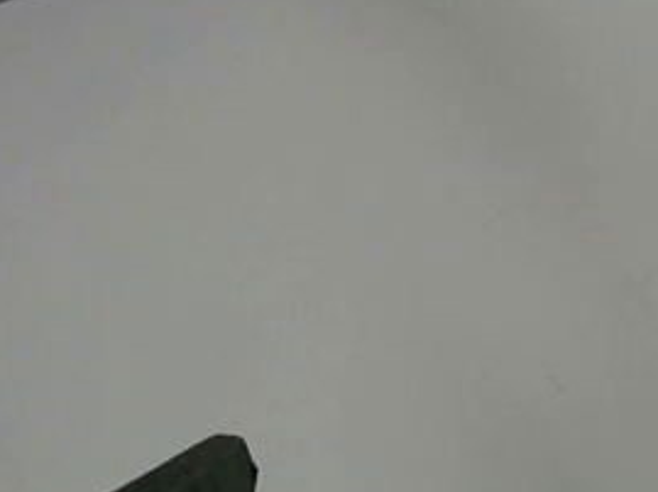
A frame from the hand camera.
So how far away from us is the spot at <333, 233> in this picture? Approximately 46.8 centimeters
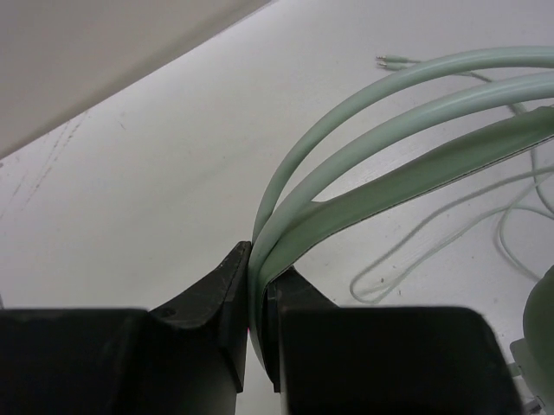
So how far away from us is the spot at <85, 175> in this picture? Approximately 55.4 centimeters
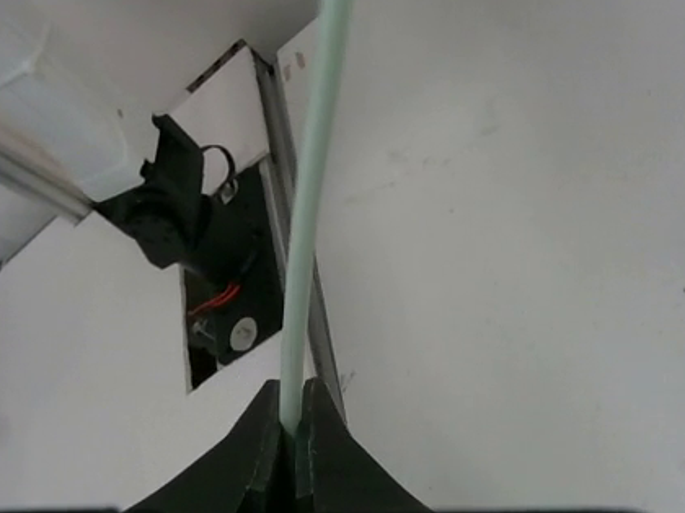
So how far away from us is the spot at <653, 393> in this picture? Approximately 31.4 centimeters
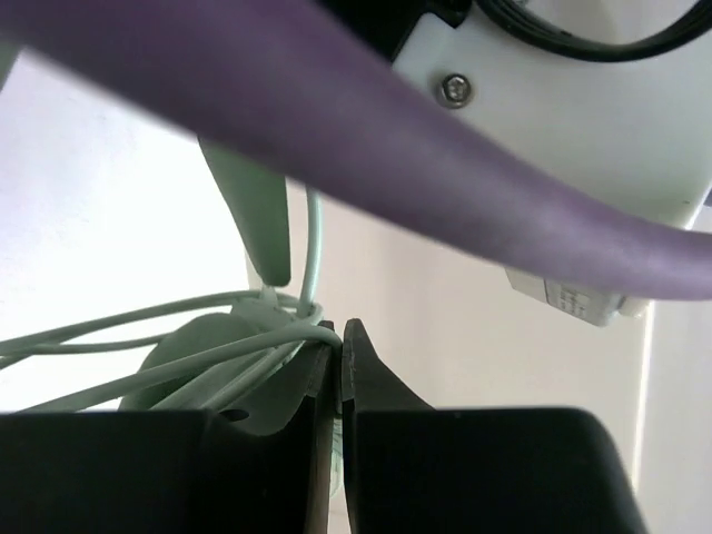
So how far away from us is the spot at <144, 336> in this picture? Approximately 50.4 centimeters
